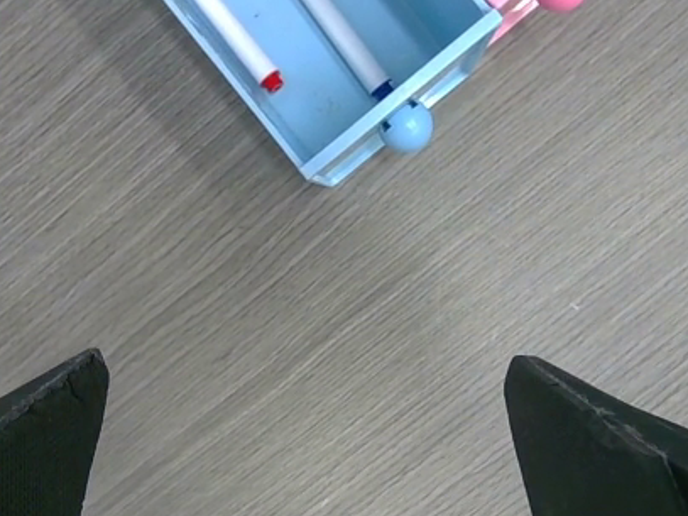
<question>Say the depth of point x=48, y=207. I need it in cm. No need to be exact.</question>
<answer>28 centimeters.</answer>
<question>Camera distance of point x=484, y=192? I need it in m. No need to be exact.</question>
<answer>0.27 meters.</answer>
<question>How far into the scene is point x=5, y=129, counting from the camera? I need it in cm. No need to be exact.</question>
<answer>28 centimeters.</answer>
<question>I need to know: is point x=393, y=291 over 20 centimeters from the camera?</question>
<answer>Yes.</answer>
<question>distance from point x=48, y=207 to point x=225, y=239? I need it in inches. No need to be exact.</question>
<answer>3 inches.</answer>
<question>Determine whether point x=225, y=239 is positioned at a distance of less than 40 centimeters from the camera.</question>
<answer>Yes.</answer>
